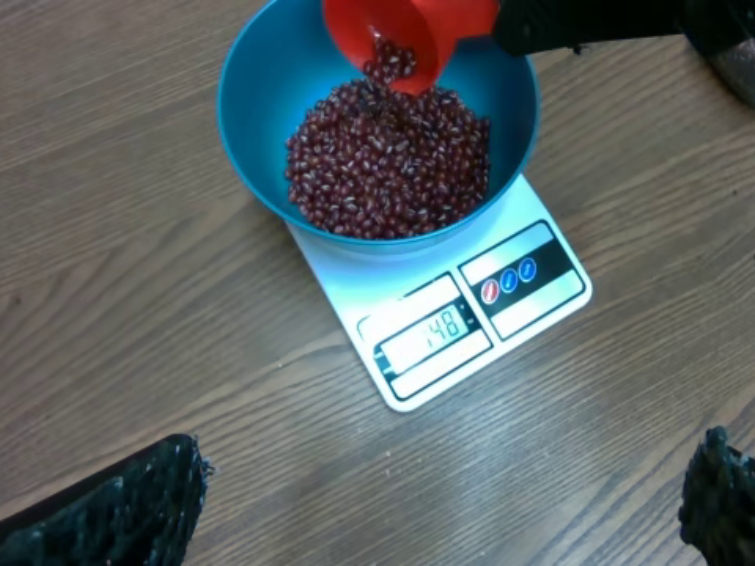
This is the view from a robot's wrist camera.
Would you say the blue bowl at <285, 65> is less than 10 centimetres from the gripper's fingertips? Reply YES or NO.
NO
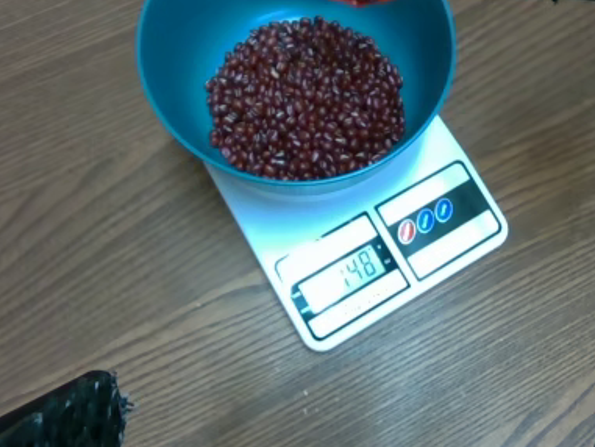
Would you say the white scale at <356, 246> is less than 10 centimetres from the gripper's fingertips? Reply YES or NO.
NO
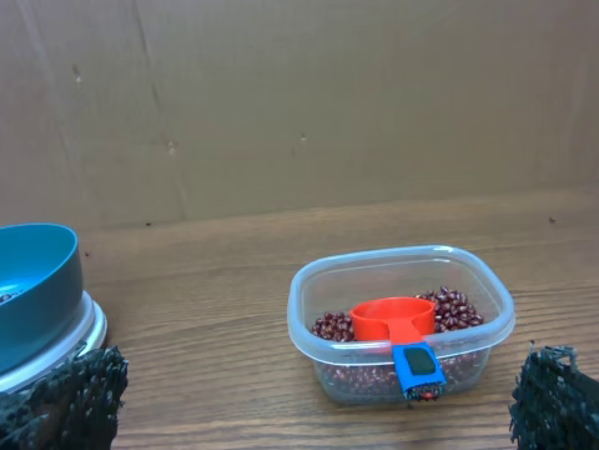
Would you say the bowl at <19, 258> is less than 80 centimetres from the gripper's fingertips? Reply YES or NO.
YES
